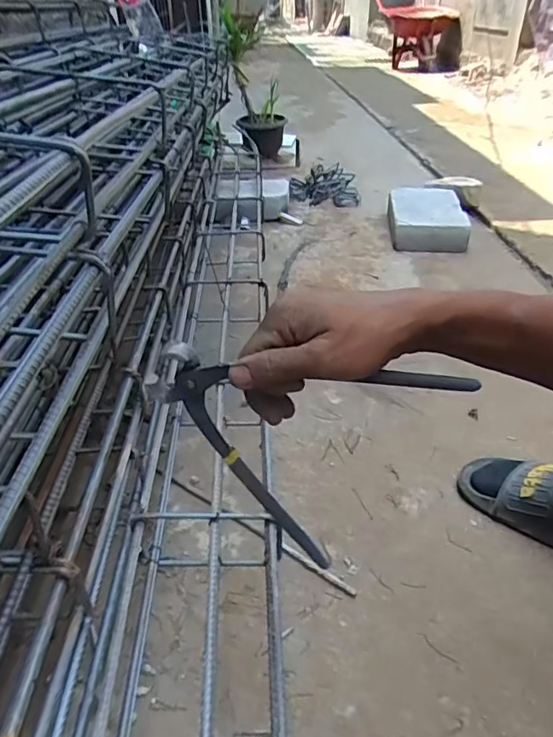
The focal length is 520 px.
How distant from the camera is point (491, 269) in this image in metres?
1.29

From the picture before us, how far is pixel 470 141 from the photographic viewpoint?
2.24 metres

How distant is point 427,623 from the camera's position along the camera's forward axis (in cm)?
56.1

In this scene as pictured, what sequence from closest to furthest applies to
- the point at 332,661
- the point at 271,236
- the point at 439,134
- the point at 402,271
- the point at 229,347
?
the point at 332,661 < the point at 229,347 < the point at 402,271 < the point at 271,236 < the point at 439,134

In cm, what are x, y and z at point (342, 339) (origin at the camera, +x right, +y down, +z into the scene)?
(4.0, -1.8, 31.3)

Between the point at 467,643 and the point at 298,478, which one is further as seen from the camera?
the point at 298,478

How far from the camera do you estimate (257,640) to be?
0.55 m

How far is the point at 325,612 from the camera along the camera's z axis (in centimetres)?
57.4

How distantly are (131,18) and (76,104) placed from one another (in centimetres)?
77.7

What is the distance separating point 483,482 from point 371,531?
16.4cm

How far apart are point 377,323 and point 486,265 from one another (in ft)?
3.63

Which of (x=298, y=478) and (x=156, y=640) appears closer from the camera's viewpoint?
(x=156, y=640)

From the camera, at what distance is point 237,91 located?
78.66 inches

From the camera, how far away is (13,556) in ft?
1.27

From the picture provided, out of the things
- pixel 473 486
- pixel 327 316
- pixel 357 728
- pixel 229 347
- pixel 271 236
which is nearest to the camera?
pixel 327 316

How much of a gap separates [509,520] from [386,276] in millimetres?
753

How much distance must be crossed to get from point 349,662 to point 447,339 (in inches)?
14.47

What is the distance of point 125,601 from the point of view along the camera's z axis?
432 mm

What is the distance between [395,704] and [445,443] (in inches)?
15.56

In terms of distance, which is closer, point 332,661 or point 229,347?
point 332,661

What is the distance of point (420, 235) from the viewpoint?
134.2 centimetres

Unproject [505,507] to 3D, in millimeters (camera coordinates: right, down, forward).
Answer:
(285, 172, 651)

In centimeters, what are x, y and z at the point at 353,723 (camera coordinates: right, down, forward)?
(7.1, 32.7, 48.3)
